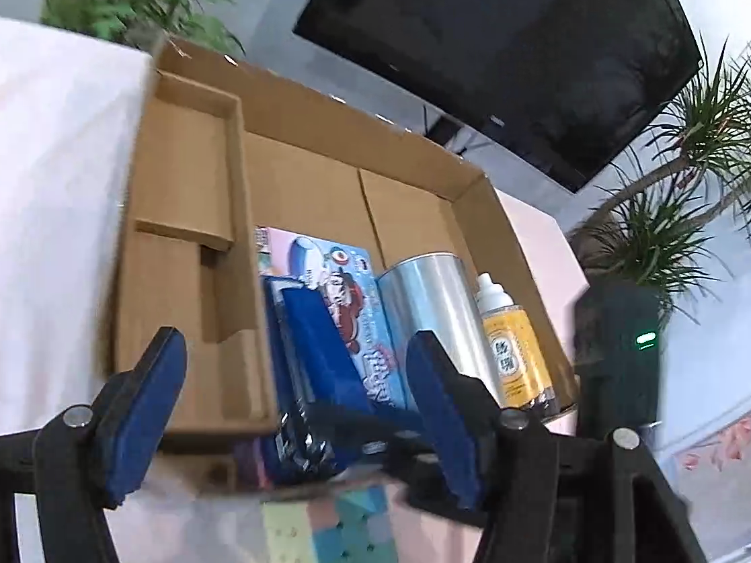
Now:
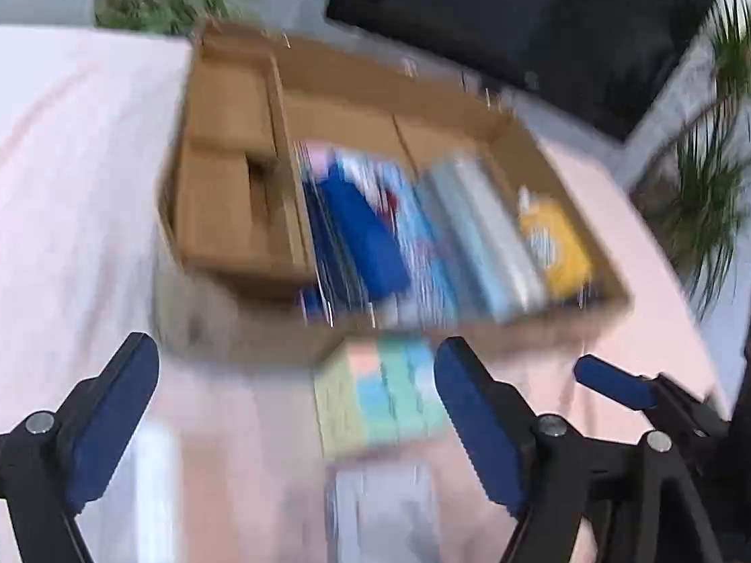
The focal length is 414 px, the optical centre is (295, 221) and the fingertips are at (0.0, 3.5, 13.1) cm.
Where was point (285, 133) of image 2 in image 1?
[246, 213]
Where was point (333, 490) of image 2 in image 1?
out of view
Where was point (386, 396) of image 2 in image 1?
[339, 541]
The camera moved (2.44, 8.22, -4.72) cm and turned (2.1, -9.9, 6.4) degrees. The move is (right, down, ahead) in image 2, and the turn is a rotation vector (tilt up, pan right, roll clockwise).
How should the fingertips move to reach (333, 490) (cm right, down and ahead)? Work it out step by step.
In image 1: out of view, so can't triangulate
Depth by eye ≈ 20.3 cm
Right of the camera ≈ 2.2 cm
Down from the camera ≈ 15.6 cm
Offset = (right, down, depth) − fingertips = (2.2, 15.6, 20.3) − (0.0, 3.5, 13.1) = (2.2, 12.1, 7.2) cm
Would closing now pinch that exact spot? no
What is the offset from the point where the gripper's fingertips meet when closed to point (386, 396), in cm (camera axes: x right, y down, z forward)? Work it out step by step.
In image 1: (339, 541)
Lens distortion: too large to triangulate
Depth by eye ≈ 21.6 cm
Right of the camera ≈ 5.2 cm
Down from the camera ≈ 9.9 cm
Offset = (right, down, depth) − fingertips = (5.2, 9.9, 21.6) − (0.0, 3.5, 13.1) = (5.2, 6.4, 8.5) cm
Would closing now pinch that exact spot? no
